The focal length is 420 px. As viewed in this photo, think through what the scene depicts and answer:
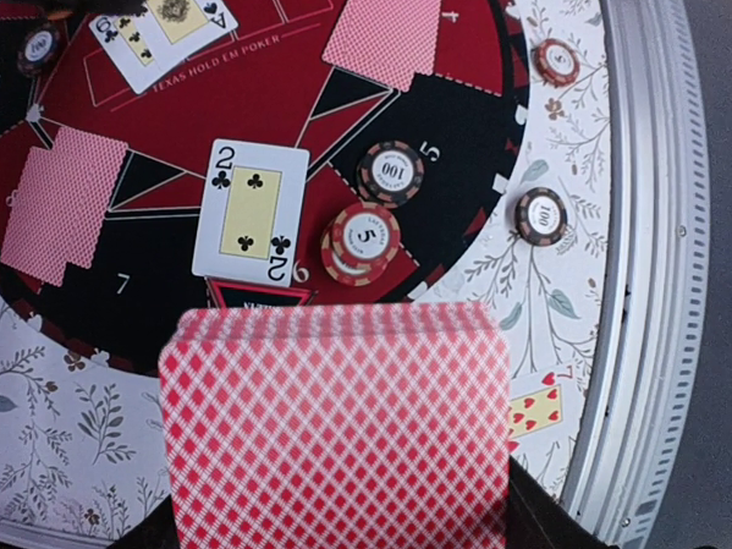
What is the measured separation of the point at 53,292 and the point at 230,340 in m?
0.26

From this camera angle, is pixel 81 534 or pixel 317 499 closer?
pixel 317 499

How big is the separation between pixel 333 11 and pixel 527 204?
0.19 metres

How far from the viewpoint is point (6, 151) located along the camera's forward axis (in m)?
0.22

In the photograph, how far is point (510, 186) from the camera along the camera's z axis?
27.6cm

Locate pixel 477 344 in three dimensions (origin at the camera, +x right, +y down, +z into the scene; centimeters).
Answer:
(2.0, 1.3, 7.3)

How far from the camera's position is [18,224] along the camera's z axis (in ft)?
0.73

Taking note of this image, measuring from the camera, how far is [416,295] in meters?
0.27

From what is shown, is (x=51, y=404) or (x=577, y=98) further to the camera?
(x=577, y=98)

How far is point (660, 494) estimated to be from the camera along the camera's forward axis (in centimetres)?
30.5

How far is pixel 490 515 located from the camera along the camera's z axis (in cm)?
7.1

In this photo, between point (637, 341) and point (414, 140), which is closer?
point (414, 140)

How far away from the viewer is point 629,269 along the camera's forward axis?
292mm

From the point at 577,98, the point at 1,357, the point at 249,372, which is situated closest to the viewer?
the point at 249,372

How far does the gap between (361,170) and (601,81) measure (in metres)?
0.23

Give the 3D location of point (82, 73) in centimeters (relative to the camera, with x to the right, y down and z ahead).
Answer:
(-20.5, -14.4, 22.9)

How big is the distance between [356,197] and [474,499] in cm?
21.1

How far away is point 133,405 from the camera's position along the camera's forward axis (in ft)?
0.79

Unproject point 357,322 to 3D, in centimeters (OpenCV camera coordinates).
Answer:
(-0.1, 0.8, 7.3)

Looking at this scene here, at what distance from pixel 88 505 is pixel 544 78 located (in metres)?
0.48

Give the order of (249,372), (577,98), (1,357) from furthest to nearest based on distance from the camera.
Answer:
(577,98)
(1,357)
(249,372)

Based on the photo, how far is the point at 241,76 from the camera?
0.25 meters

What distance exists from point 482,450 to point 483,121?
0.25 m
